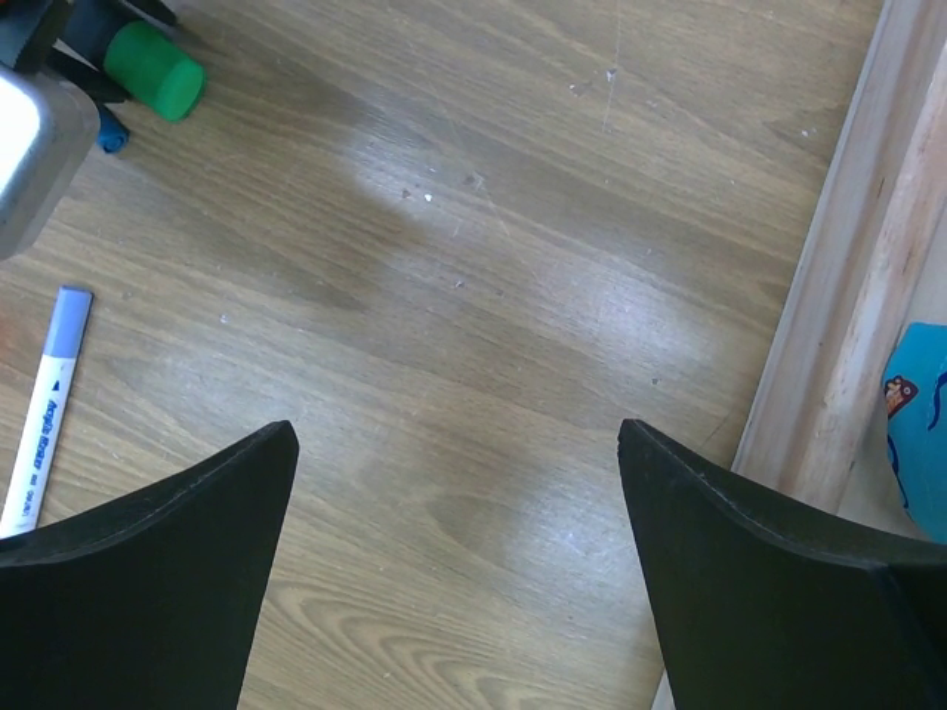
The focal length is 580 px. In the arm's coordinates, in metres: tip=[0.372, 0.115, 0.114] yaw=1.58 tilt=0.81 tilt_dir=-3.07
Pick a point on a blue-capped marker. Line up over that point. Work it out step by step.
Blue-capped marker: pixel (70, 314)
Where the gripper would land: (479, 390)
Offset right in the image ≈ -0.177 m
Offset up in the image ≈ 0.036 m
Image right, in the arm's axes = (cos(yaw), sin(yaw)) = (cos(1.58), sin(1.58)) = (-0.009, 1.000)
Image up, in the arm's axes = (-sin(yaw), cos(yaw)) = (-1.000, -0.009)
Move = offset right × image right + offset up × image up = -0.177 × (-0.009, 1.000) + 0.036 × (-1.000, -0.009) = (-0.034, -0.177) m
Target = tip + move = (0.372, 0.115) + (-0.034, -0.177) = (0.338, -0.062) m
Distance to move = √((-0.034)² + (-0.177)²) = 0.180 m
Lined up before moving (within 0.02 m)? 0.180 ≥ 0.02, so no
